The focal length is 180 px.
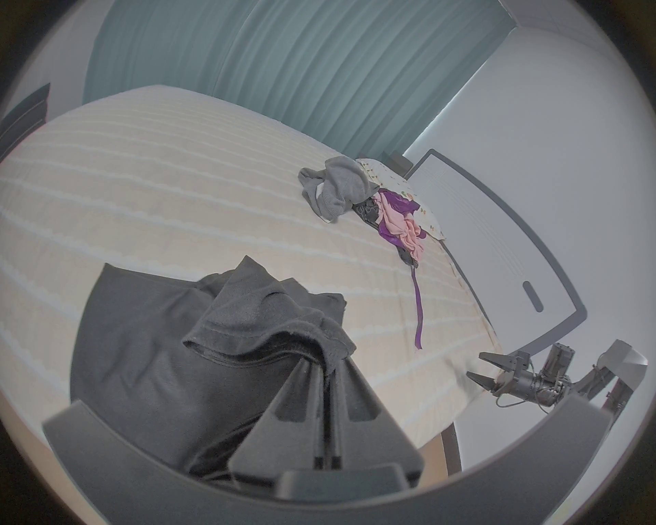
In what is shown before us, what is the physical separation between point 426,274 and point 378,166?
2.786 feet

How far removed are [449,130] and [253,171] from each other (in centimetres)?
156.6

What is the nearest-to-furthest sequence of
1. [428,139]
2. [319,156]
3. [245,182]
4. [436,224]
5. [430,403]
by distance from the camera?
[430,403] < [245,182] < [319,156] < [436,224] < [428,139]

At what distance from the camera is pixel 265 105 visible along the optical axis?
103.0cm

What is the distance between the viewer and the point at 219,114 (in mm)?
540

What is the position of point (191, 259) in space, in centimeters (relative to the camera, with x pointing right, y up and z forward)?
(-16.9, 0.4, 18.8)

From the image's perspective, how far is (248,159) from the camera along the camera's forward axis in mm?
406

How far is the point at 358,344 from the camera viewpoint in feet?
0.82

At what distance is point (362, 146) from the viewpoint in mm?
1435

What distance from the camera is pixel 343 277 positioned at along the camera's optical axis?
1.054 feet

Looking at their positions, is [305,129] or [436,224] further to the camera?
[305,129]

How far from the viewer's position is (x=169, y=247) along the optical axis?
17.8 cm

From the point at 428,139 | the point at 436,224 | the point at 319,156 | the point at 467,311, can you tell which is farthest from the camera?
the point at 428,139

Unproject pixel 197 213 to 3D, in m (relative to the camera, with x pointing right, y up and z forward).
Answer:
(-0.199, 0.077, 0.231)

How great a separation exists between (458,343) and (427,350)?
188mm

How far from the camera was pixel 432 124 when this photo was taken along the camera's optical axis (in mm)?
1186

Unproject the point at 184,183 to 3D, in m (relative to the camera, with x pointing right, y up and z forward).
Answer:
(-0.252, 0.140, 0.245)

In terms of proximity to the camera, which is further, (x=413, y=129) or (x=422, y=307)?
(x=413, y=129)

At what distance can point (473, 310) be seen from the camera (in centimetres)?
64.9

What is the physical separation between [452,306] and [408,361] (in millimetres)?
388

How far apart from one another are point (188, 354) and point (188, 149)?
0.43 meters

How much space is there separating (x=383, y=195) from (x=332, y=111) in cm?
114.7

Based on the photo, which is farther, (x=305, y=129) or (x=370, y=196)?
(x=305, y=129)
